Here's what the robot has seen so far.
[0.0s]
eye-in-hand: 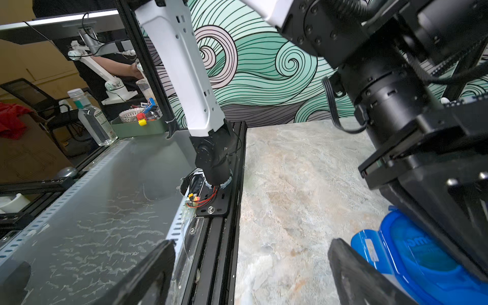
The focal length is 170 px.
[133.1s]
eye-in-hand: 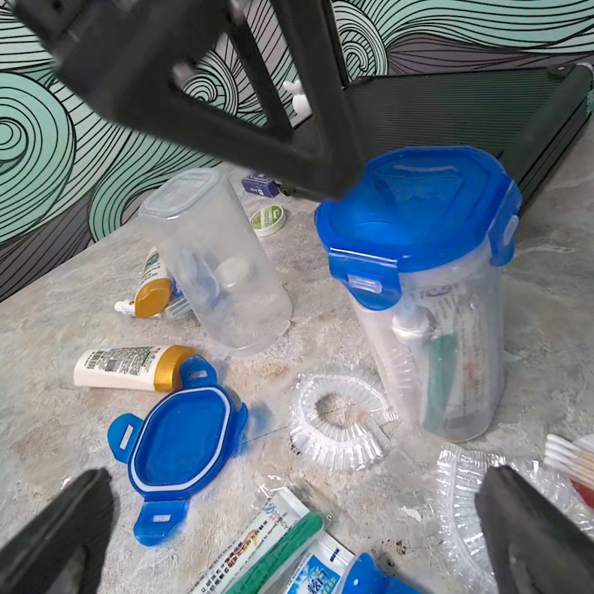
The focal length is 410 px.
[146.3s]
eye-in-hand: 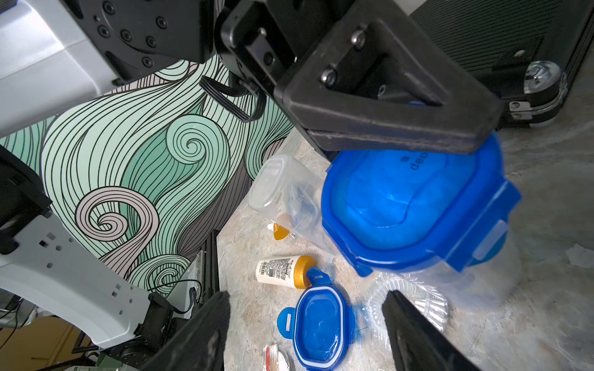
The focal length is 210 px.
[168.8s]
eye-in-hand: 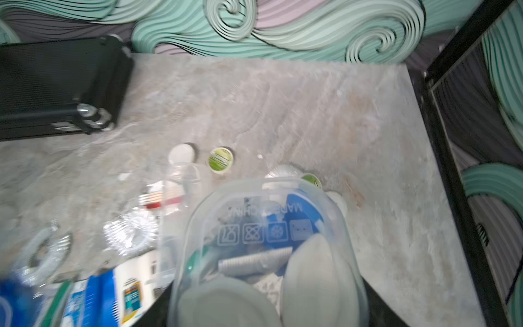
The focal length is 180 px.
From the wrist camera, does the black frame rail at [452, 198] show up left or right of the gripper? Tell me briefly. I'm going with right.
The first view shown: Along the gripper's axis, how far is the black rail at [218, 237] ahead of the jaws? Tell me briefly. About 0.163 m along the axis.
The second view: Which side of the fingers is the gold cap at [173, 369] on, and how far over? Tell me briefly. I'd say 0.099 m left.
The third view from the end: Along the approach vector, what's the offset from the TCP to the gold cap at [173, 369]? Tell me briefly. Looks like 0.208 m.
